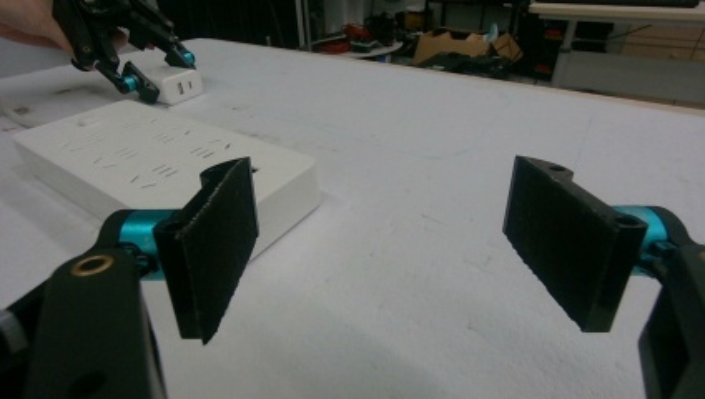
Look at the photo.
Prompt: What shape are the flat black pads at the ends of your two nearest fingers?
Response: Roughly rectangular, flat pads

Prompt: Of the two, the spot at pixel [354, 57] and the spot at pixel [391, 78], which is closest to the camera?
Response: the spot at pixel [391, 78]

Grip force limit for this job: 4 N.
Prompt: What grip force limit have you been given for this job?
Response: 4 N

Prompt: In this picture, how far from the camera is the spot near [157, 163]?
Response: about 0.7 ft

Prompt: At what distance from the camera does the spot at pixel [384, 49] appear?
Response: about 9.2 ft

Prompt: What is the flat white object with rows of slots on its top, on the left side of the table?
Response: It looks like a white power strip with several outlets.

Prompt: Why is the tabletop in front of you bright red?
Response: The tabletop isn't red; it's white or pale grey.

